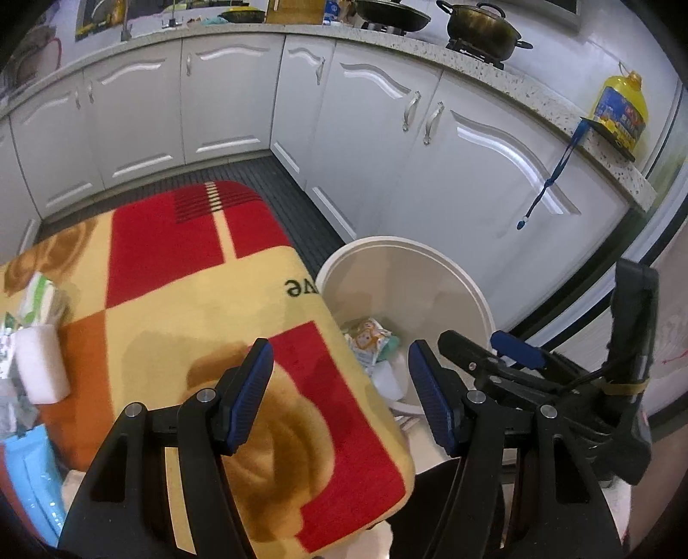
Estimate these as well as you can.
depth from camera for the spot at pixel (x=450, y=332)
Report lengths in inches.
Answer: About 6.6 in
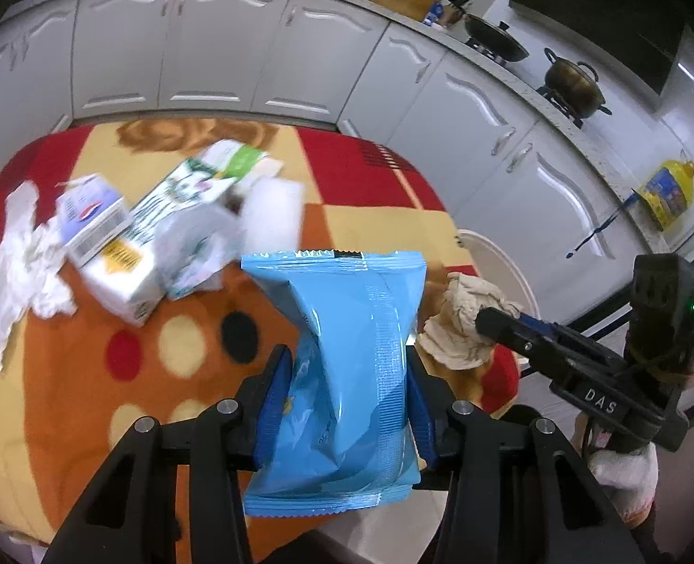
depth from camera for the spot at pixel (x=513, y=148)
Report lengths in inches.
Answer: About 24.2 in
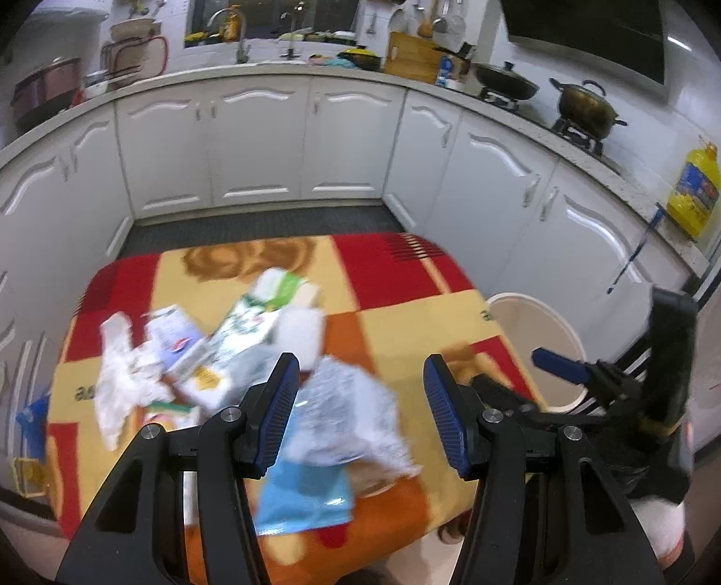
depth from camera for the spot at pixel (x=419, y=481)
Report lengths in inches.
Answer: About 8.2 in
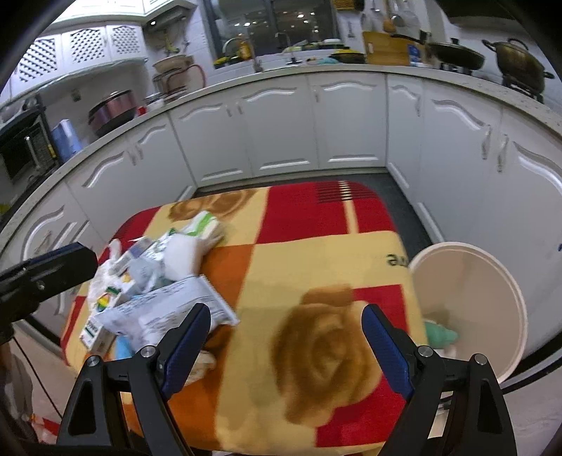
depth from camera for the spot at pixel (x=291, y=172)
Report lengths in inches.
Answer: About 55.4 in
